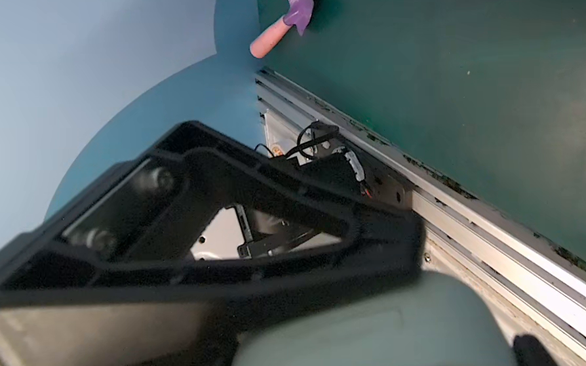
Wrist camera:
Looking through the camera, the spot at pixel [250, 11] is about 67cm away.
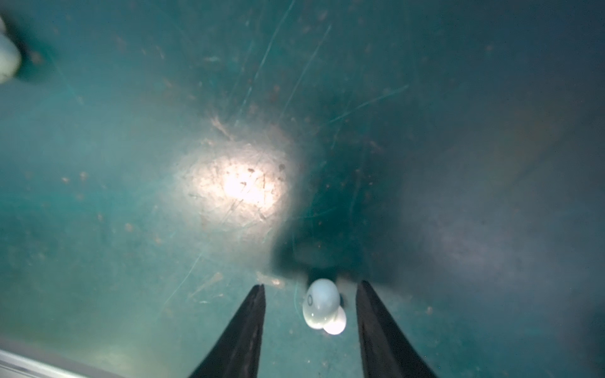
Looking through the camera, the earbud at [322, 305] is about 10cm away.
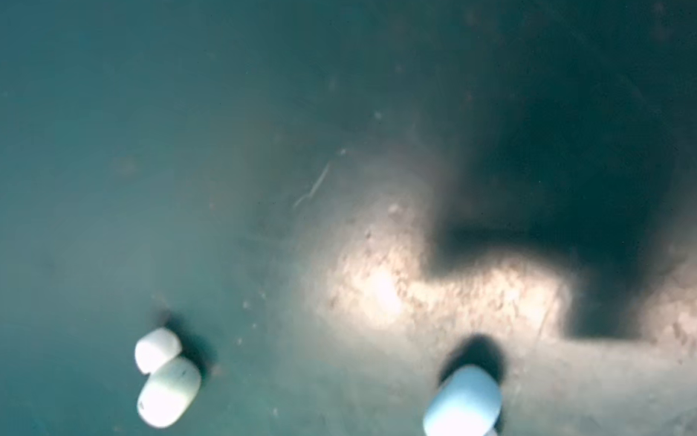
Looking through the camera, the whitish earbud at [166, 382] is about 16cm away.
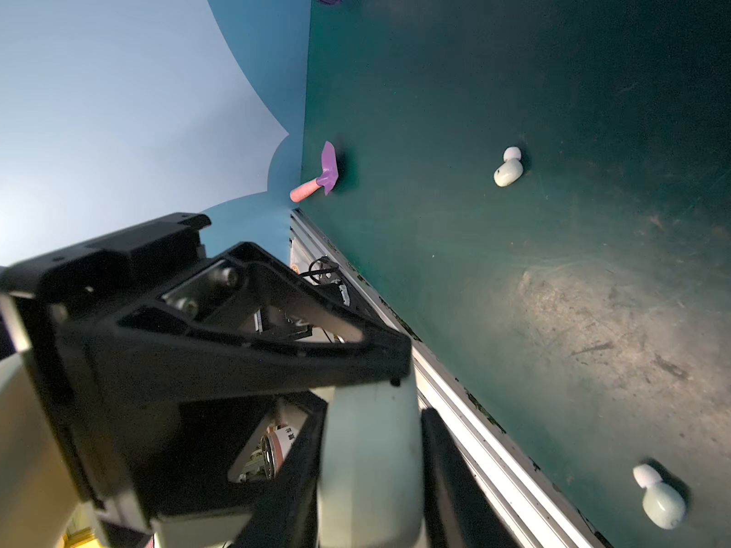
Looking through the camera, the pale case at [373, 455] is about 8cm away.
